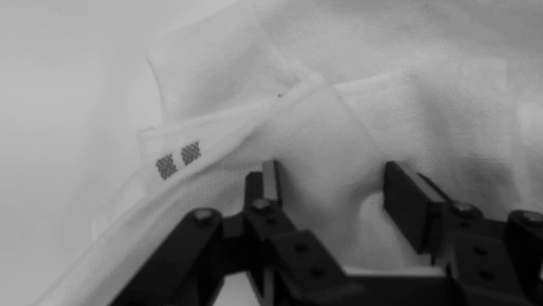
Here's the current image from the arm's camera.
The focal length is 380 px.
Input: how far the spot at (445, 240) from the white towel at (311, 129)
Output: roughly 0.075m
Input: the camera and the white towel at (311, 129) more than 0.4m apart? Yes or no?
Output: no
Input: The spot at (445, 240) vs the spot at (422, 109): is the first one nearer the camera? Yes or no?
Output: yes
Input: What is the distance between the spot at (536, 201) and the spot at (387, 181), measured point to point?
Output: roughly 0.056m
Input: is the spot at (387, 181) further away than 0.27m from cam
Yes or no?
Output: no
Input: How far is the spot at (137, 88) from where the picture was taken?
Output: roughly 0.224m
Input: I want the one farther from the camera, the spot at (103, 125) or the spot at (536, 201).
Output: the spot at (103, 125)
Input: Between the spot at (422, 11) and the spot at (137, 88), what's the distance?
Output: roughly 0.160m
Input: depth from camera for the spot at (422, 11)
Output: roughly 0.159m
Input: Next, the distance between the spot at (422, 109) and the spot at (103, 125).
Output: roughly 0.187m
